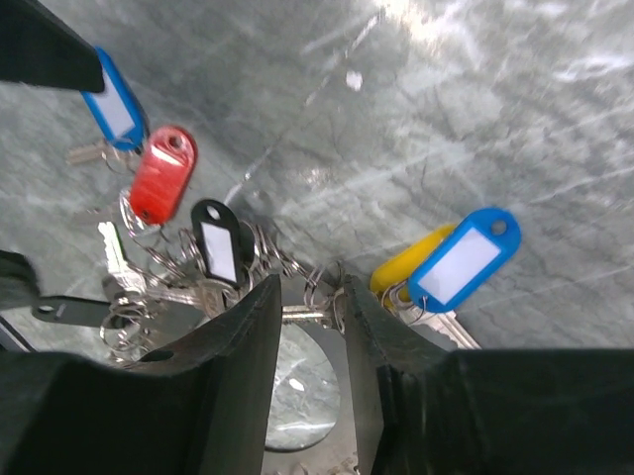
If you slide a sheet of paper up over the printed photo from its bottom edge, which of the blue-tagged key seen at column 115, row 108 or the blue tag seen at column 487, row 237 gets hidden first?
The blue tag.
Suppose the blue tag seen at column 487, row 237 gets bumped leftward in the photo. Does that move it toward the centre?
Yes.
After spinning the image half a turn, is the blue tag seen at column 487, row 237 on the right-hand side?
No.
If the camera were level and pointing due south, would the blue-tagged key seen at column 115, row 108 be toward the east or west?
East.
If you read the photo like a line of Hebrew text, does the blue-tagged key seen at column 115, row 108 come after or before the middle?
After.
